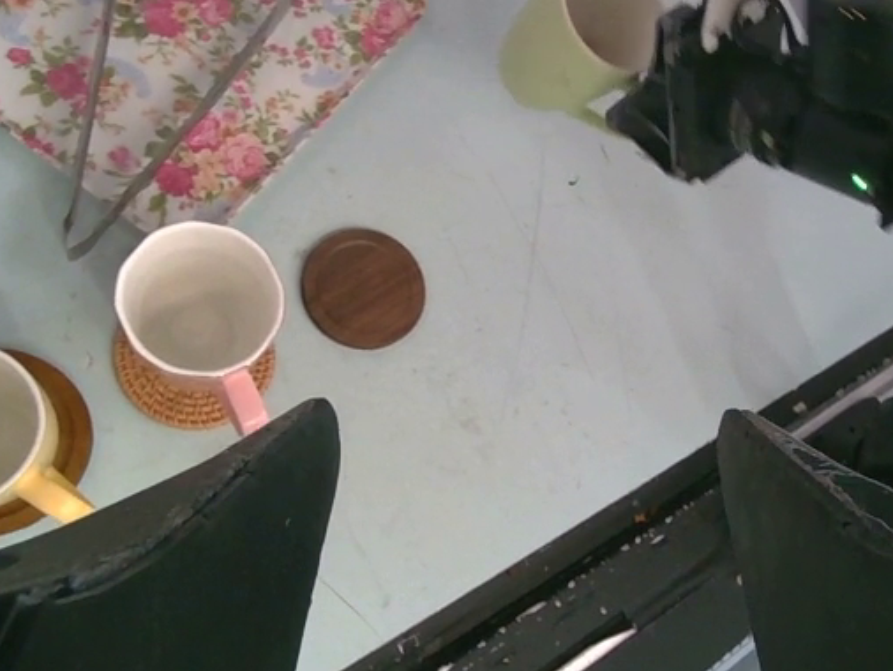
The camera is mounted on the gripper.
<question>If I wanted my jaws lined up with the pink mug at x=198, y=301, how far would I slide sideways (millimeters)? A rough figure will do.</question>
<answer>210 mm left.</answer>
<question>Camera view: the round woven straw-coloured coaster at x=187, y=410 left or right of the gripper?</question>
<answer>Left.</answer>
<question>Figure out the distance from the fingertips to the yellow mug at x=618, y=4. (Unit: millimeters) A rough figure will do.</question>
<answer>Approximately 429 mm.</answer>
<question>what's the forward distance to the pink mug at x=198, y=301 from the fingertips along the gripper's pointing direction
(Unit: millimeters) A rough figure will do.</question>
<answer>Approximately 242 mm.</answer>
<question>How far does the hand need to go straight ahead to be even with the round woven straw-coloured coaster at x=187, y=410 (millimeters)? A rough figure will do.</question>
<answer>Approximately 191 mm.</answer>
